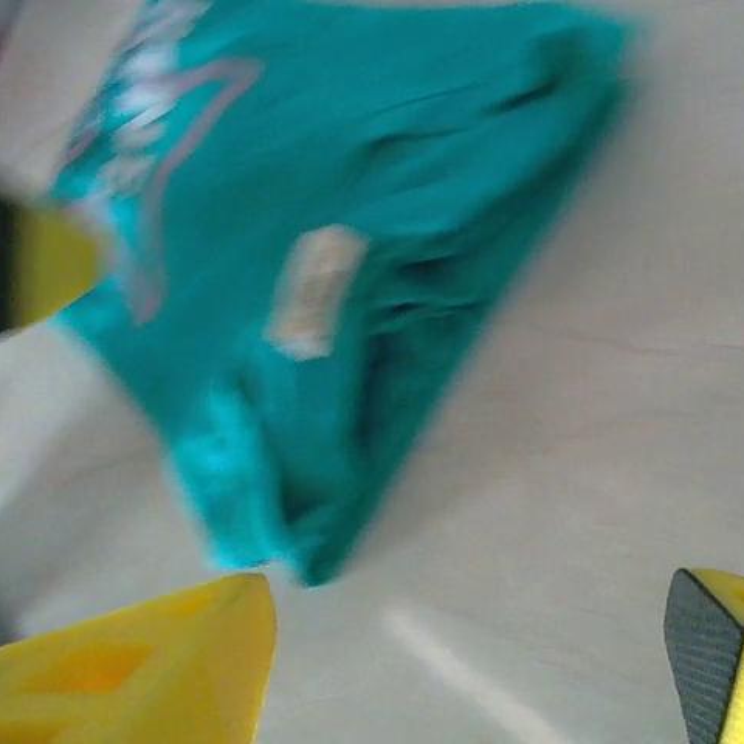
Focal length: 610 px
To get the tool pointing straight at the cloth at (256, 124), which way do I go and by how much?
Approximately 0.087 m to the left and 0.055 m up.
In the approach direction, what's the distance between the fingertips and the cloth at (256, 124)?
Something like 0.201 m.
